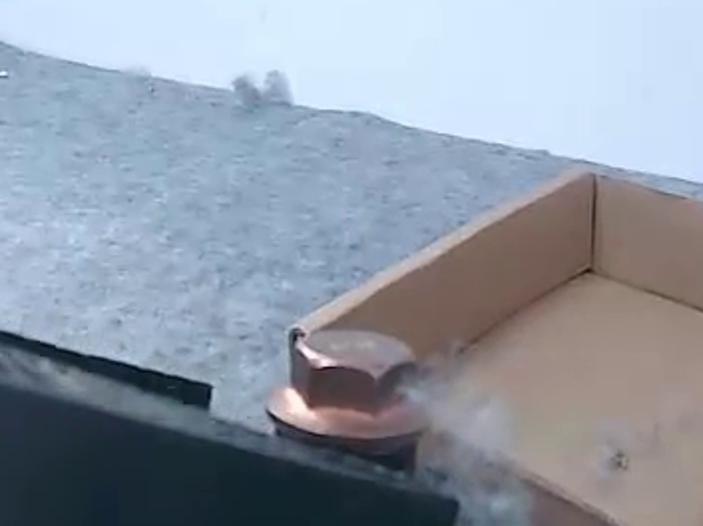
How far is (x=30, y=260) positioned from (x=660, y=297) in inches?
9.47

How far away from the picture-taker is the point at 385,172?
0.444m

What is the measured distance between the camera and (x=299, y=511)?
0.091m

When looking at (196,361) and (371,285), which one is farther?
(196,361)

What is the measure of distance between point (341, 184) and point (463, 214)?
64mm

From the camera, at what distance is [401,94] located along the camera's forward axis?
1.662 feet

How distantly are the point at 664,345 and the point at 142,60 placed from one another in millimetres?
417

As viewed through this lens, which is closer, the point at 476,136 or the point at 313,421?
the point at 313,421

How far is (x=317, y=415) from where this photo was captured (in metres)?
0.103

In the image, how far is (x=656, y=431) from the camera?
25.7 centimetres

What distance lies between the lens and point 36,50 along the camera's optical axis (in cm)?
64.4

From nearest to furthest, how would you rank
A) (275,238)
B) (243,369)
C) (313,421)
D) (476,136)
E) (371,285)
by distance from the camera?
1. (313,421)
2. (371,285)
3. (243,369)
4. (275,238)
5. (476,136)

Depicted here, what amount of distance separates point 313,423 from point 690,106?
14.81 inches

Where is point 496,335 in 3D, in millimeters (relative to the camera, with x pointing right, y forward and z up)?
(49, 301, -25)

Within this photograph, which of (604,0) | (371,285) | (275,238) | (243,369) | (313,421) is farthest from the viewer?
(604,0)

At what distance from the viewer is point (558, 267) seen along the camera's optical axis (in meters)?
0.325

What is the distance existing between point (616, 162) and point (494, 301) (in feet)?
0.628

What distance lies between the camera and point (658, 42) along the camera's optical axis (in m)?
0.423

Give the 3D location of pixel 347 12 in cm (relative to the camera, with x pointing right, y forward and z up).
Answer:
(-0.2, 50.4, 13.8)

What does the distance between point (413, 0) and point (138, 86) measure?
19.0 cm

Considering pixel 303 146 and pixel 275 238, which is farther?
pixel 303 146

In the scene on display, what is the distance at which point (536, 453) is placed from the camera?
0.817ft

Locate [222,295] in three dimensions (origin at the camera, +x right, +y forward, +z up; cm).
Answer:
(-4.7, 33.1, -1.2)
